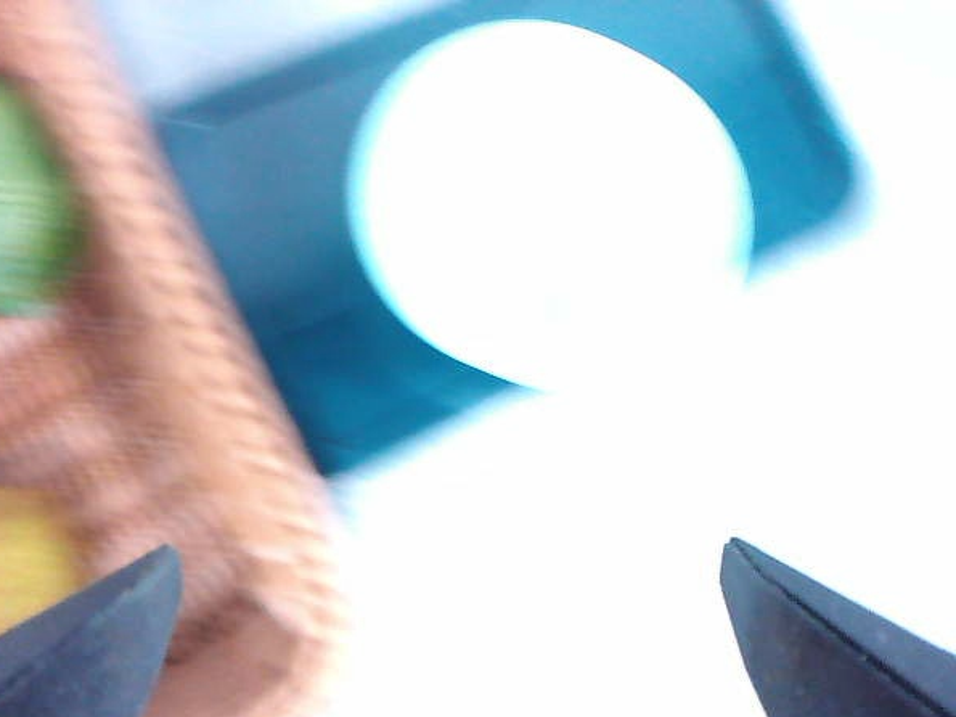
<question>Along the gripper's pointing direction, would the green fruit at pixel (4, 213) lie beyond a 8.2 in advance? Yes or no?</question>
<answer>no</answer>
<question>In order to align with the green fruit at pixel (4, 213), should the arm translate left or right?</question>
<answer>left</answer>
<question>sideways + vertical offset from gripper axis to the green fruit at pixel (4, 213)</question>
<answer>left 5.3 in and up 1.7 in</answer>
